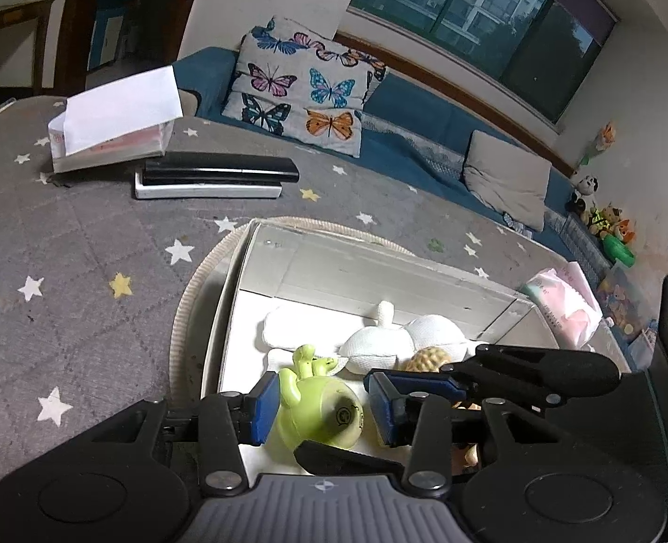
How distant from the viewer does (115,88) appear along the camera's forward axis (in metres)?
0.25

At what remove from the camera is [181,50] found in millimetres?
1449

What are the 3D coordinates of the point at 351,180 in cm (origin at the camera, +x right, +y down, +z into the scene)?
(2.5, -12.8, 47.7)

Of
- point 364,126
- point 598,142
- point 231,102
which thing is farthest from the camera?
point 598,142

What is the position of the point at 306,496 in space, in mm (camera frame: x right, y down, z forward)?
(-5, 41, 54)

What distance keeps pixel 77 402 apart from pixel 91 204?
189 millimetres

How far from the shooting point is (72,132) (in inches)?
9.12

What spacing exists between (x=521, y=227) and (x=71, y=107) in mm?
1956

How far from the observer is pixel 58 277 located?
0.645 ft

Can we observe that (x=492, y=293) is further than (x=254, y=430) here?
Yes

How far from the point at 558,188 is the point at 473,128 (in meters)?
0.78

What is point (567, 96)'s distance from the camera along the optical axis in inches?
86.77

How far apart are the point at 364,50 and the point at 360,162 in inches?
35.95

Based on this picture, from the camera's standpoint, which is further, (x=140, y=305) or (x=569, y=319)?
(x=569, y=319)

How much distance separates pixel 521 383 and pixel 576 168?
2.80 meters

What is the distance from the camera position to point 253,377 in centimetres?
21.0

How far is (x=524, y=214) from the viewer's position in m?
1.77

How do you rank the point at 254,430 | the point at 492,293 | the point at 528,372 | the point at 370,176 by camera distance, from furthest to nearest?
the point at 370,176
the point at 492,293
the point at 528,372
the point at 254,430

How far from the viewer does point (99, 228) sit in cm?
24.3

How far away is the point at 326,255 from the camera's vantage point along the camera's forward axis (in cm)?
24.6

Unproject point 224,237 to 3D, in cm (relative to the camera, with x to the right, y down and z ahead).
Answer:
(-9.6, -3.1, 29.5)

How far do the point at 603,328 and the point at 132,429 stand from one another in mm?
756

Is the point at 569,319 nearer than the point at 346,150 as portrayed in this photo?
Yes
